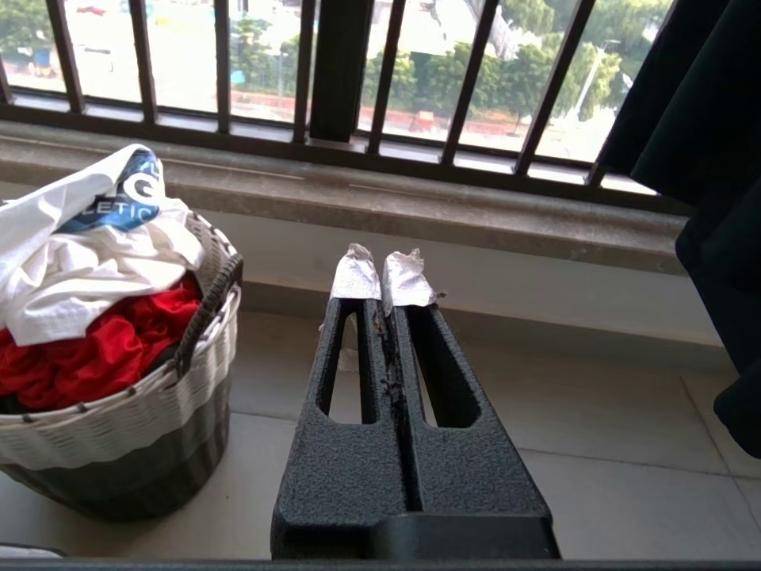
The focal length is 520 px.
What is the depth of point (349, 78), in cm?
85.1
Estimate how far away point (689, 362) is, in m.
0.992
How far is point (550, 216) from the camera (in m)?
0.905
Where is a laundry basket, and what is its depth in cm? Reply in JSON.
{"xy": [116, 454], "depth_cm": 53.1}
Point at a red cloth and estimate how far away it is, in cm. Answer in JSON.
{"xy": [59, 373], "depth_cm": 46.8}
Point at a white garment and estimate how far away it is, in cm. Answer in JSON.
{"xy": [28, 278], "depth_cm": 46.3}
